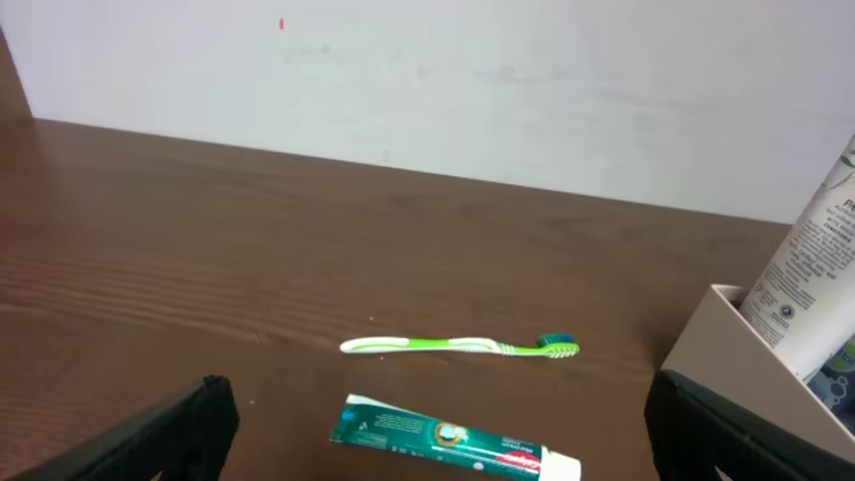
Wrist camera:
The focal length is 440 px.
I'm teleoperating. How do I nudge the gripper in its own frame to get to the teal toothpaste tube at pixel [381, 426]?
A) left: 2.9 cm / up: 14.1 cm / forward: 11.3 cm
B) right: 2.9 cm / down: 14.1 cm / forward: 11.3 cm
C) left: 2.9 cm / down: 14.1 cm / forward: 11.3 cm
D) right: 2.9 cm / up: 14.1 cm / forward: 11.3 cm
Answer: C) left: 2.9 cm / down: 14.1 cm / forward: 11.3 cm
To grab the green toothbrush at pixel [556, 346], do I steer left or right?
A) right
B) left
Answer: A) right
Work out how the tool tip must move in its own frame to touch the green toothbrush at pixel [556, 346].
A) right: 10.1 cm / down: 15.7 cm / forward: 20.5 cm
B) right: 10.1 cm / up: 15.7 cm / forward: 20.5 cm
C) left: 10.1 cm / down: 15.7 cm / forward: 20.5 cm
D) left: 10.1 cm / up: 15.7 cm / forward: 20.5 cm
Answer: A) right: 10.1 cm / down: 15.7 cm / forward: 20.5 cm
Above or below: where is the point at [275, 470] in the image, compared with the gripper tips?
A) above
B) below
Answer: B) below
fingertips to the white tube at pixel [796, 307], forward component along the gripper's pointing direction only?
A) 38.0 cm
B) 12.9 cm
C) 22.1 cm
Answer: B) 12.9 cm
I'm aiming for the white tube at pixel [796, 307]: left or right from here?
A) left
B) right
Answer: B) right
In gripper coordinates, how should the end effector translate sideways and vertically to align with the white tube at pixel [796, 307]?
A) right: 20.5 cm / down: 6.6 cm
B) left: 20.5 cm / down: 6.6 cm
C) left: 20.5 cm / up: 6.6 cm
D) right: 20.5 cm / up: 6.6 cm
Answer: A) right: 20.5 cm / down: 6.6 cm
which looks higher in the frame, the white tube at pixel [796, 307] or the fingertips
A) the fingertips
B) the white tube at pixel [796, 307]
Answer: B) the white tube at pixel [796, 307]
